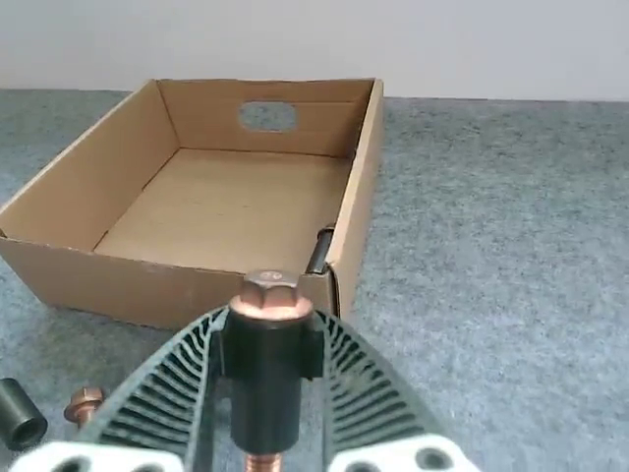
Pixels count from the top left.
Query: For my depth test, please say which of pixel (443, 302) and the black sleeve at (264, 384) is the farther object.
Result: Pixel (443, 302).
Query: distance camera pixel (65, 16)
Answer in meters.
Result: 0.460 meters.
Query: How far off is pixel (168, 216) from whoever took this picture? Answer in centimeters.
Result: 32.6 centimeters.
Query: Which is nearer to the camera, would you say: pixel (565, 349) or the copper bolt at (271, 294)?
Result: The copper bolt at (271, 294).
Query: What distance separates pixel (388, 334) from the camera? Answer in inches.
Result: 9.3 inches.
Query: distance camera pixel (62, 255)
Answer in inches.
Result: 8.6 inches.
